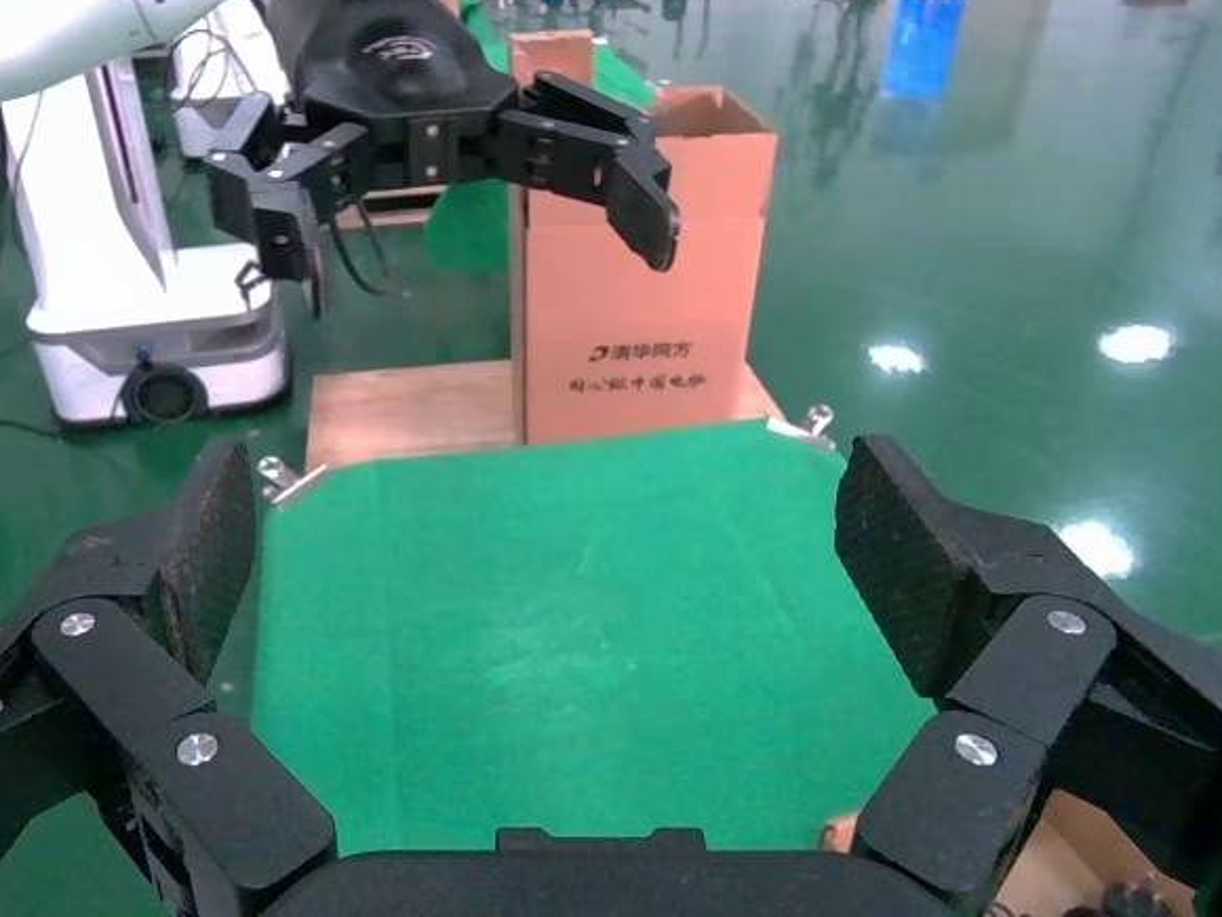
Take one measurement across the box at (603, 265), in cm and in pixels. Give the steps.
Actual span ≈ 38.0 cm
Endpoints: (513, 267), (760, 262)
Apparent span = √((760 − 513)² + (267 − 262)²) = 247 px
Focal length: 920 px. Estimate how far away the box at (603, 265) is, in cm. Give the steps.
Distance = focal length × actual span / apparent span = 920 × 38.0 / 247 = 141.5 cm
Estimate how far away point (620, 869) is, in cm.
6.8
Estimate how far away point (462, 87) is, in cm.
41.6
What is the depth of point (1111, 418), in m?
1.972
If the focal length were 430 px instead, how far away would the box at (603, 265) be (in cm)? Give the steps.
Distance = focal length × actual span / apparent span = 430 × 38.0 / 247 = 66.2 cm
